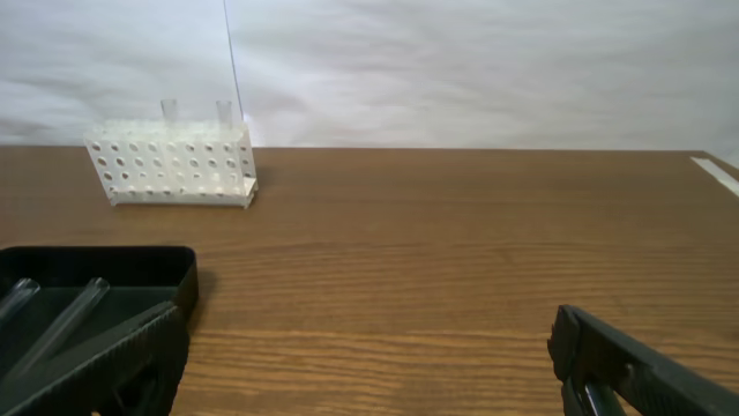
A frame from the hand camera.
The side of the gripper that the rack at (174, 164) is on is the left.
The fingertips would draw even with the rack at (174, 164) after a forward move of fourteen inches.
